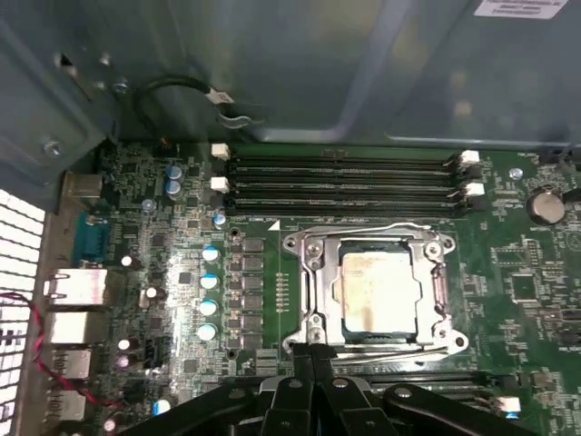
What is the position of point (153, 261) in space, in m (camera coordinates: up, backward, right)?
(-0.022, -0.200, -0.075)

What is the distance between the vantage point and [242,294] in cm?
19.7

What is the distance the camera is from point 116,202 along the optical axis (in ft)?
0.676

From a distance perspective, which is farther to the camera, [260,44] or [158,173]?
[158,173]

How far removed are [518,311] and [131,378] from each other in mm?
219

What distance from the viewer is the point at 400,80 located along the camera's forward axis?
0.168 meters

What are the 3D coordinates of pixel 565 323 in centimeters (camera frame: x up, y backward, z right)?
(-5.9, -20.7, 16.1)

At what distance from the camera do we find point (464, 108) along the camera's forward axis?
191mm

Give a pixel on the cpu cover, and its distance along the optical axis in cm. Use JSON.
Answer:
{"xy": [313, 282], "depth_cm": 19.9}

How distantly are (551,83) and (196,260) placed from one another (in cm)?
20.0

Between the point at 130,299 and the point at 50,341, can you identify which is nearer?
the point at 50,341

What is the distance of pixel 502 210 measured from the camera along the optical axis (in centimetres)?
22.4

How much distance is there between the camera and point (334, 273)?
0.199 metres

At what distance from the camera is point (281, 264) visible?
0.204 metres

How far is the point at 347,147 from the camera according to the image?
0.225m

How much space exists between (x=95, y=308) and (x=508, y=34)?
8.61 inches

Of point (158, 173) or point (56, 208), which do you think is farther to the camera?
point (158, 173)

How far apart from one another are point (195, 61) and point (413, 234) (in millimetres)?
148

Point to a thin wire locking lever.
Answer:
[395,356]
